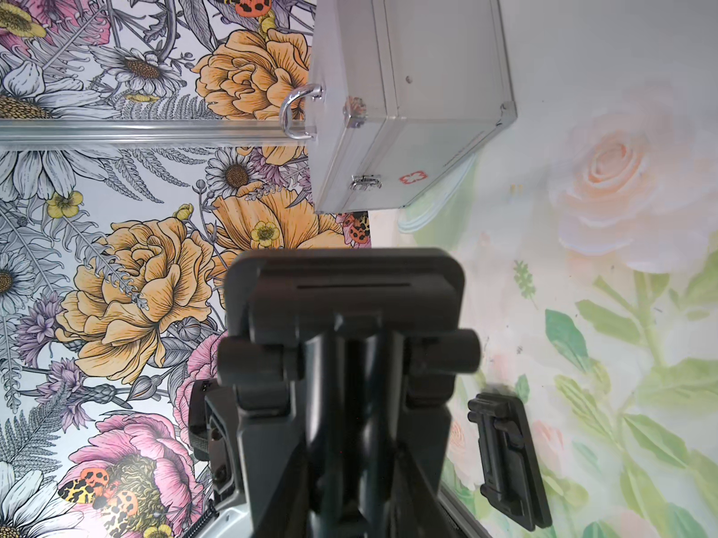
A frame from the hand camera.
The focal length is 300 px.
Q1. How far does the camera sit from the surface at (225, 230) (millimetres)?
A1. The camera is 702 millimetres from the surface at (225, 230).

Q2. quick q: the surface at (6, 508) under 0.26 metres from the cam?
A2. nope

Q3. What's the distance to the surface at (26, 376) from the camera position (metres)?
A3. Looks like 0.599 metres.

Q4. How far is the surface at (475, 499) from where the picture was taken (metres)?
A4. It's about 0.405 metres away.

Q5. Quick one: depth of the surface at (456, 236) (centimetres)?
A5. 39.5 centimetres from the camera.

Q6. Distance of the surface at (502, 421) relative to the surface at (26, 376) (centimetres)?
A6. Roughly 89.6 centimetres.

